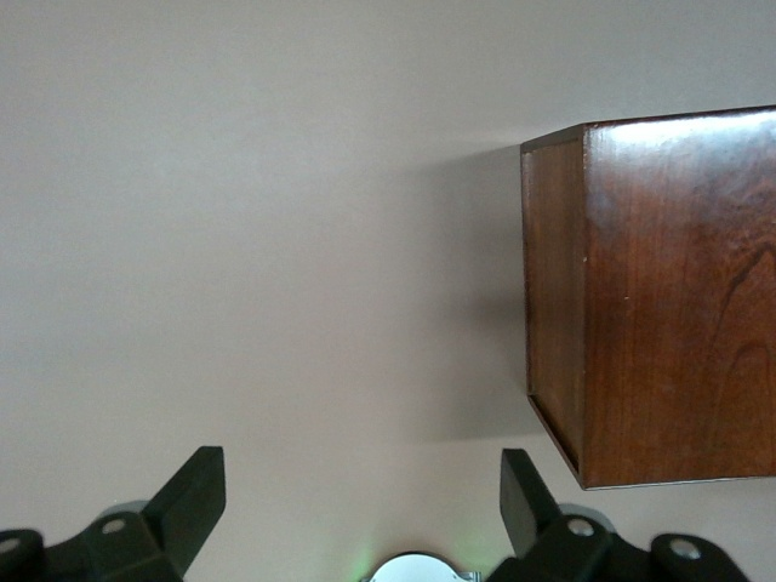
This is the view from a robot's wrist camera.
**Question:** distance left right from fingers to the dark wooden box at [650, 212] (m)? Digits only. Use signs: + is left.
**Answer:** -0.233

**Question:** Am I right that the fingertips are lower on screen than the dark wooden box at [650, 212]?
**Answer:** yes

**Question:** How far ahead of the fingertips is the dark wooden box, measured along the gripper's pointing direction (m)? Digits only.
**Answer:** 0.250

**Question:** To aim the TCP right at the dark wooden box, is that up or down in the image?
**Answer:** up

